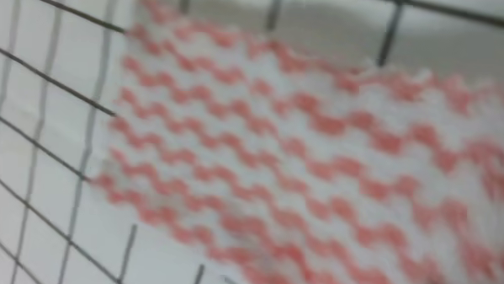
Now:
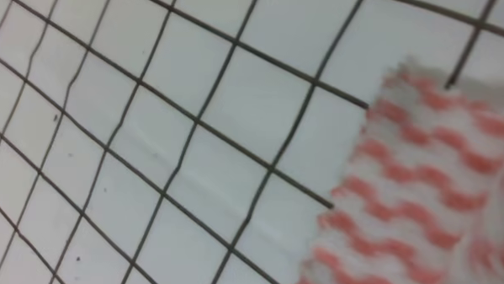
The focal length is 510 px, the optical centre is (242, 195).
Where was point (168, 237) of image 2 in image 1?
[44, 177]
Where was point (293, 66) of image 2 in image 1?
[93, 16]
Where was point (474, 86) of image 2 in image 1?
[194, 3]
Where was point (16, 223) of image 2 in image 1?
out of view
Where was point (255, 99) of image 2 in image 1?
[76, 50]
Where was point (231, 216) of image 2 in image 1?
[77, 149]
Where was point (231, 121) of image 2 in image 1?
[65, 72]
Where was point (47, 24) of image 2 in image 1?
out of view
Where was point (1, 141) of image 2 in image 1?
out of view
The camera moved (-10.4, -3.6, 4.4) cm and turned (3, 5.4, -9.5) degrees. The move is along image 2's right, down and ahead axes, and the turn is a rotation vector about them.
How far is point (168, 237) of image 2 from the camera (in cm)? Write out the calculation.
Same point in image 1: (44, 177)
Lens distortion: small
Corrected for the turn = (44, 177) rotated by (-3, -5.4, 9.5) degrees = (-9, 166)
Disparity in x = -9 - 168 = -177 px
Pixels from centre = -9 - 242 = -251 px
Depth = (focal length * move right - pixels from centre * move ahead) / disparity = (510 * (-10.4) - (-251) * 4.4) / (-177) = (-5304 - (-1104.4)) / (-177) = -4199.6 / (-177) = 23.7 cm
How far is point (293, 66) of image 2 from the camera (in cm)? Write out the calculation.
Same point in image 1: (93, 16)
Lens distortion: small
Corrected for the turn = (93, 16) rotated by (-3, -5.4, 9.5) degrees = (73, 14)
Disparity in x = 73 - 293 = -220 px
Pixels from centre = 73 - 242 = -169 px
Depth = (focal length * move right - pixels from centre * move ahead) / disparity = (510 * (-10.4) - (-169) * 4.4) / (-220) = (-5304 - (-743.6)) / (-220) = -4560.4 / (-220) = 20.7 cm
